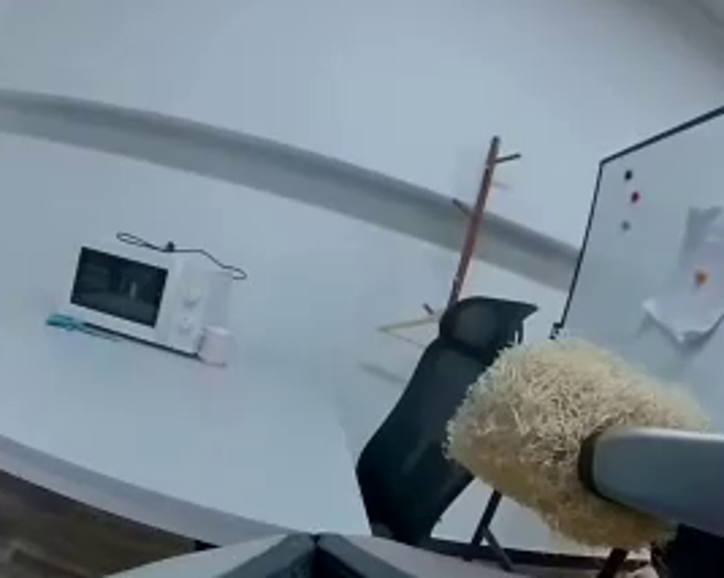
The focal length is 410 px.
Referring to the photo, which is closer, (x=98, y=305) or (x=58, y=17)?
(x=98, y=305)

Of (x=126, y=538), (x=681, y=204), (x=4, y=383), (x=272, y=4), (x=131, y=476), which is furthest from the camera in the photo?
(x=272, y=4)

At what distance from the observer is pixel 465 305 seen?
44.89 inches

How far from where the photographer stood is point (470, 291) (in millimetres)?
1606

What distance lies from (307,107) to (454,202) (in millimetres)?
607

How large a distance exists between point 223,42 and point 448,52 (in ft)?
2.679

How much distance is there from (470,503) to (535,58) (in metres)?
1.877

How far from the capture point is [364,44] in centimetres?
140.3

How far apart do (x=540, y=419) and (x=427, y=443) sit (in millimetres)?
917

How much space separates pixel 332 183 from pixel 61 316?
102.4cm

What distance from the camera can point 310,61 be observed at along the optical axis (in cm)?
137.4

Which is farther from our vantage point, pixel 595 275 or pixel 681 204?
pixel 595 275

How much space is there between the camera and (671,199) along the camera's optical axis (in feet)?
3.038

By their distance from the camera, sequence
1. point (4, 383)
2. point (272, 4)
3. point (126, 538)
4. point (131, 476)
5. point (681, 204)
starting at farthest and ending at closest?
point (272, 4) > point (126, 538) > point (681, 204) > point (4, 383) > point (131, 476)

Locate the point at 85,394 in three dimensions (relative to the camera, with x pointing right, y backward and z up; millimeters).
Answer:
(-463, -578, -172)

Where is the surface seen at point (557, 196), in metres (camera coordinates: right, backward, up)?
(0.743, -1.511, 0.357)

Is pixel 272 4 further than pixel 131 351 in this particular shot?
Yes

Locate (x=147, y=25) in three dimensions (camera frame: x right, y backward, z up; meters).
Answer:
(-0.756, -1.274, 1.001)

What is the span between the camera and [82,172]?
4.506 feet

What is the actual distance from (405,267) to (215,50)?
3.470 ft

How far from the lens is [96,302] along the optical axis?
0.960 m

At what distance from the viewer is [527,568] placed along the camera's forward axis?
1.642m

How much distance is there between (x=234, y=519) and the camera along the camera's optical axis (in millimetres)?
415
